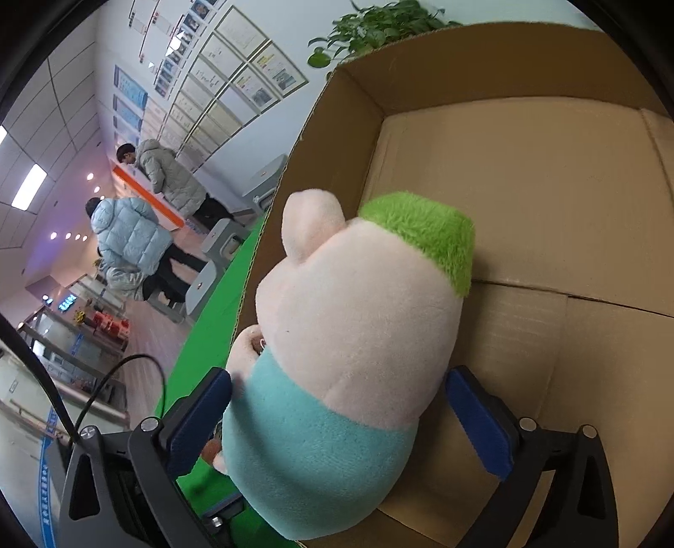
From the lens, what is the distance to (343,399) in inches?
3.44

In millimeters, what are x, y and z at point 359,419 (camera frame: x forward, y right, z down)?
(88, 9, 56)

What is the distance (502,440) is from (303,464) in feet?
0.25

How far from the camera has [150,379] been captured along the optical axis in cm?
279.9

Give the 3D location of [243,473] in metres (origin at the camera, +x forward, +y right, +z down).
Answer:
(0.086, -0.043, 0.091)

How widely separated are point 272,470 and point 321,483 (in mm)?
21

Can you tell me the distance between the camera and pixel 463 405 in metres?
0.09

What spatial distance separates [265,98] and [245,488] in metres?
1.88

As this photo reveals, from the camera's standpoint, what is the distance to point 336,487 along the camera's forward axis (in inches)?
3.11

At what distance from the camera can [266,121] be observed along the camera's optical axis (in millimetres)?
1540

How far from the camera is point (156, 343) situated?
343.6 centimetres

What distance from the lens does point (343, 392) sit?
3.44 inches

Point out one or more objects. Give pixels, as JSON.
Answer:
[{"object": "plush pig", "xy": [346, 346]}, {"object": "open cardboard box", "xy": [548, 203]}]

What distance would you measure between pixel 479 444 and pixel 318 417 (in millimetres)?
65

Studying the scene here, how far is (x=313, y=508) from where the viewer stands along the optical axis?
78 mm
